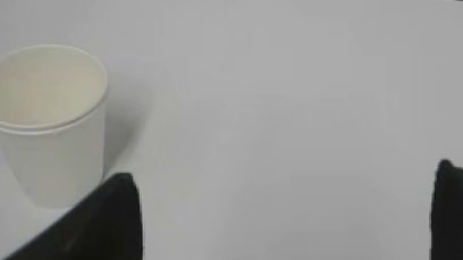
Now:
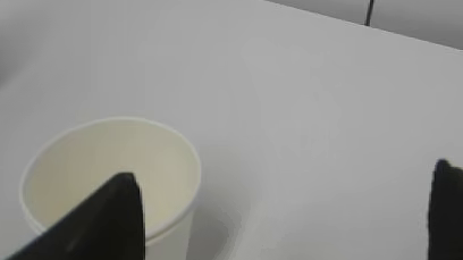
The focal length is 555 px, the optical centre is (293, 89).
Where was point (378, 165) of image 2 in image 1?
[249, 72]
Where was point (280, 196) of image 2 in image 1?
[174, 103]
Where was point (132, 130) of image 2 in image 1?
[49, 54]
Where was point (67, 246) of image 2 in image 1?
on the gripper
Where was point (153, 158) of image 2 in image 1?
[69, 74]
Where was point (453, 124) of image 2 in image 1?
[306, 37]
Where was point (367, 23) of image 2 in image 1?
out of view
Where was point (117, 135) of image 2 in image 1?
[38, 59]
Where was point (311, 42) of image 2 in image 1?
out of view
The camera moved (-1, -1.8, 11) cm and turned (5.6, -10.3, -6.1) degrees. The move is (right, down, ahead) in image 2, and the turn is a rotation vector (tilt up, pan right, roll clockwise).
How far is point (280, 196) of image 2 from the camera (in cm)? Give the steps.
Match in image 1: (174, 103)
Lens distortion: small
Without the rotation = (174, 103) rotated by (-5.6, 10.3, 6.1) degrees = (271, 149)
Disparity in y = 149 - 196 = -47 px
Pixels from centre = 149 - 89 = 60 px
Depth = (focal length * move down - pixels from centre * move ahead) / disparity = (555 * (-1.8) - 60 * 11) / (-47) = (-999 - 660) / (-47) = -1659 / (-47) = 35.3 cm
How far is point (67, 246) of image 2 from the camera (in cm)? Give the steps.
Match in image 1: it moves with the camera, so can't triangulate
Depth ≈ 8.6 cm
